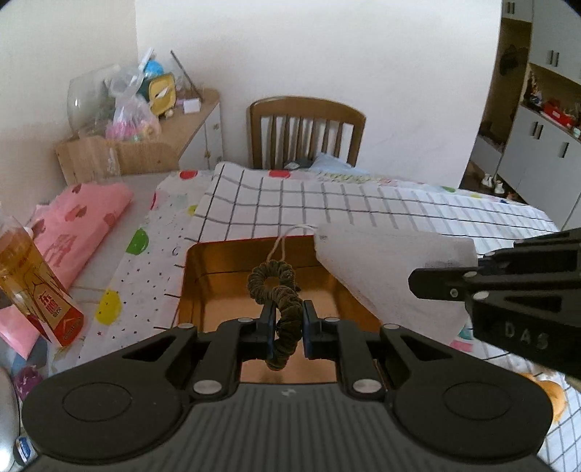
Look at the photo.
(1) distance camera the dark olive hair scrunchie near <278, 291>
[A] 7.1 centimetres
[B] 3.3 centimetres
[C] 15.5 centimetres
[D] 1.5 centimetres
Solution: [C] 15.5 centimetres
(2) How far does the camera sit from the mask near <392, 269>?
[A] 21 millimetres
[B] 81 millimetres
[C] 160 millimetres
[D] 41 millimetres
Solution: [C] 160 millimetres
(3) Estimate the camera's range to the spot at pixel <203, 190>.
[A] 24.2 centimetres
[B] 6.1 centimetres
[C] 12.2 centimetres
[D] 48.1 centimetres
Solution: [D] 48.1 centimetres
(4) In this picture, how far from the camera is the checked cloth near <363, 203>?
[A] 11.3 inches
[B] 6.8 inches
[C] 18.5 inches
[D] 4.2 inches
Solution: [C] 18.5 inches
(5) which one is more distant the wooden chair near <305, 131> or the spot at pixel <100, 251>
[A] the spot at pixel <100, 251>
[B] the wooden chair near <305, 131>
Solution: [B] the wooden chair near <305, 131>
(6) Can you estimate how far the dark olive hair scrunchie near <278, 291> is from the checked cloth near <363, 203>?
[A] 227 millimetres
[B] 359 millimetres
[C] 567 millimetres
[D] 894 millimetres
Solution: [B] 359 millimetres
